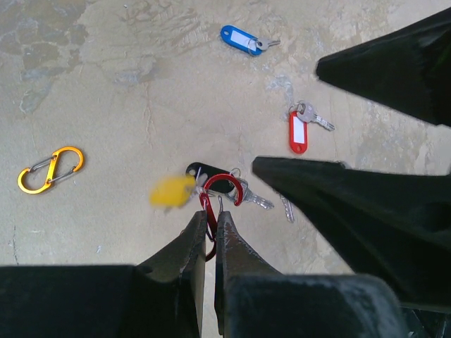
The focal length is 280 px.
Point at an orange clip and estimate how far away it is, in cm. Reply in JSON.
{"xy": [52, 160], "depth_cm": 22.0}
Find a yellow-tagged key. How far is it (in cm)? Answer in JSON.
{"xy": [173, 190], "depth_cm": 25.3}
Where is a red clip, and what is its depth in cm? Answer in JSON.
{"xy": [204, 197], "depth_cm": 15.0}
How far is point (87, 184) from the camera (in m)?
0.231
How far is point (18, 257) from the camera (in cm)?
21.0
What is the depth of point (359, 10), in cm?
35.3
